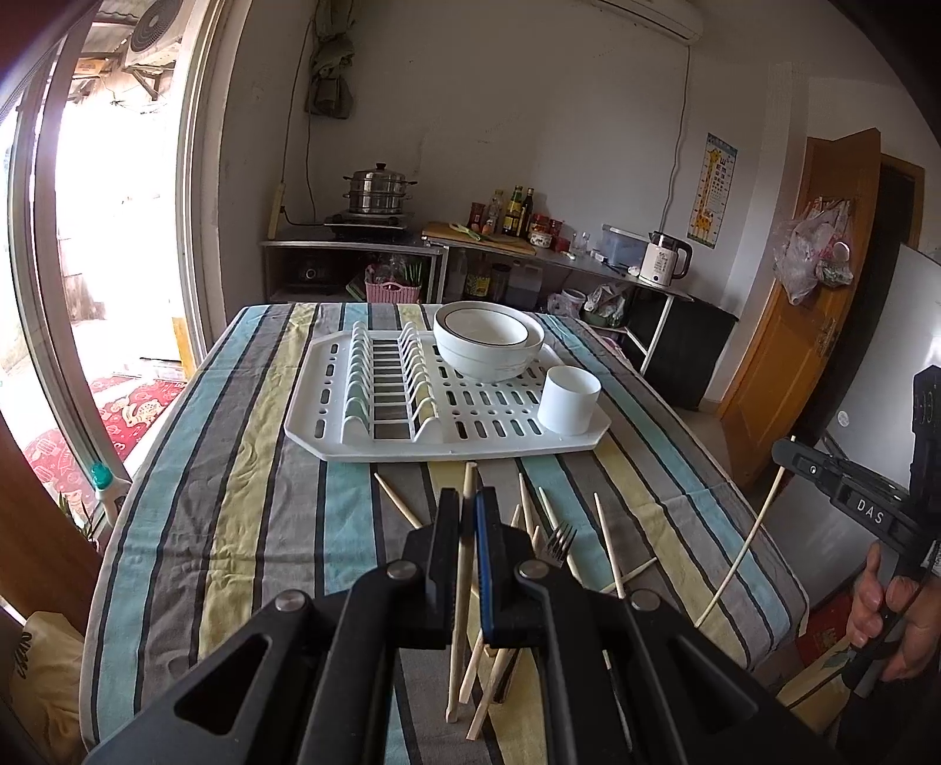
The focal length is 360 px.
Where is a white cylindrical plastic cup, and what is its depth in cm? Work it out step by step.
Location: (568, 399)
Endpoints: (541, 395), (596, 408)
Apparent size = sqrt((596 - 541)^2 + (408 - 395)^2) = 57 px
True size ≈ 6.8 cm
Distance from the camera = focal length * true size / apparent size = 360 * 6.8 / 57 = 42.9 cm
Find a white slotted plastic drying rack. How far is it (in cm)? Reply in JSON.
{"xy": [329, 424], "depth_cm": 37.7}
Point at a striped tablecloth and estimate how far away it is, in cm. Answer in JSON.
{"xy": [235, 499], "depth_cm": 28.2}
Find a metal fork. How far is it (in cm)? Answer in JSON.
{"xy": [557, 545], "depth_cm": 30.4}
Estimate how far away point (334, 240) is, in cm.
120.0
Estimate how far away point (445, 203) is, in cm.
154.7
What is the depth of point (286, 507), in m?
0.290
